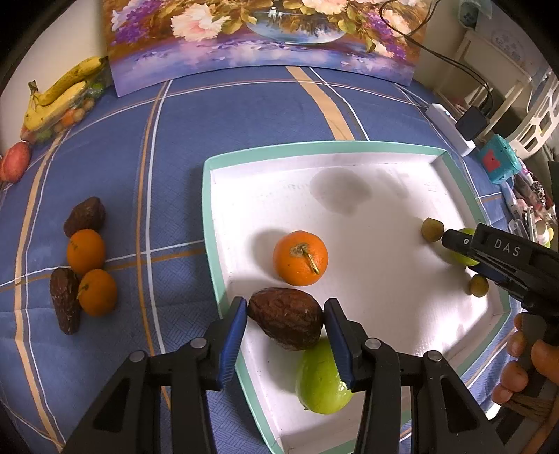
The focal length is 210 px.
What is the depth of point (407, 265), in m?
0.169
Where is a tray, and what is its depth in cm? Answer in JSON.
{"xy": [210, 224], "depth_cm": 13.2}
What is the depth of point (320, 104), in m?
0.226
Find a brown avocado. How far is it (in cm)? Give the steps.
Pixel: (287, 316)
Endpoints: (271, 338), (303, 291)
Size in the image = sqrt((303 - 271)**2 + (338 - 291)**2) = 57 px
True size ~ 3.2 cm
Distance = focal length * true size / size in the image = 210 * 3.2 / 57 = 11.8 cm
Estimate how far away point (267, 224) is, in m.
0.164
